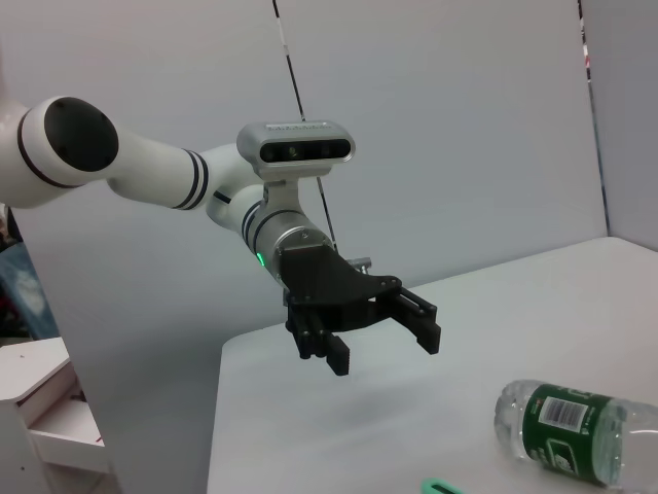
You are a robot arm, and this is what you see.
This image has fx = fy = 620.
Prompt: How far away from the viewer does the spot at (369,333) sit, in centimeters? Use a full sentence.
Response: The spot at (369,333) has a depth from the camera of 79.9cm.

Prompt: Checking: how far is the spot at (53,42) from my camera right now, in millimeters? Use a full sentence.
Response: From where the picture was taken, the spot at (53,42) is about 796mm away.

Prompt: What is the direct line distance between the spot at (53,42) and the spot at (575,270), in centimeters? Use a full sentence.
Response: Measured in 3D, the distance from the spot at (53,42) to the spot at (575,270) is 74.2cm.

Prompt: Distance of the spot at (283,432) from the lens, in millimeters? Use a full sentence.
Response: The z-distance from the camera to the spot at (283,432) is 619mm.

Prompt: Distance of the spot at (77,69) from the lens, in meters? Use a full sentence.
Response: Measured from the camera, the spot at (77,69) is 0.808m away.

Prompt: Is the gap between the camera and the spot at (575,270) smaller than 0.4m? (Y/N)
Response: N.

